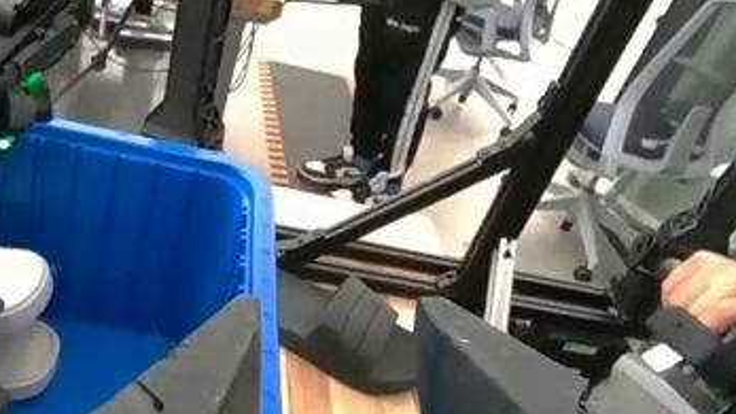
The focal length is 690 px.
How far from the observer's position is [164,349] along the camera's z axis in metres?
0.629

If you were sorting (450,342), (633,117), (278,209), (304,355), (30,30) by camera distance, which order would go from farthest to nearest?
(633,117) > (278,209) > (304,355) > (30,30) > (450,342)

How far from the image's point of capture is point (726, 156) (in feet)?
8.681

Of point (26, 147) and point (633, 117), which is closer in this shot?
point (26, 147)

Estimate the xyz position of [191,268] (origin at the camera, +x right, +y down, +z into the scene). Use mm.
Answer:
(-157, 55, 598)

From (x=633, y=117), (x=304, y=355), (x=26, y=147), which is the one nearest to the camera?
(x=26, y=147)

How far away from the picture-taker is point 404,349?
0.710 m

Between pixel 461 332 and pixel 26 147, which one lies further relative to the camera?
pixel 26 147

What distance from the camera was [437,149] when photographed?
3.229 metres

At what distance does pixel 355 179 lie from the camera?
101.46 inches

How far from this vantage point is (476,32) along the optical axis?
3.547 meters

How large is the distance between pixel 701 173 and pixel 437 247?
2040 millimetres

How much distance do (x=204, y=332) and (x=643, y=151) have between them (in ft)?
8.836

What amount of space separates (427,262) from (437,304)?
0.771 metres

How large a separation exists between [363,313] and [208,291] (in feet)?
0.577

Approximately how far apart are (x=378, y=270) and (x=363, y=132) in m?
1.657

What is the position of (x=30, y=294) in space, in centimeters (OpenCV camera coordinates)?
(-25.6, 6.6, 49.3)

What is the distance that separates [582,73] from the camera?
2.292 ft

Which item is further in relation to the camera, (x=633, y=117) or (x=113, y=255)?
(x=633, y=117)

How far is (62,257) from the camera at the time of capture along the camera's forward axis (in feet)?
1.886

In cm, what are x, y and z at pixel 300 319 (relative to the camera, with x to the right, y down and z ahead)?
(-7.1, 11.5, 70.0)

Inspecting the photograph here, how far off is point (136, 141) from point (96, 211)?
73mm

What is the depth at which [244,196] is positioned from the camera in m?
0.544
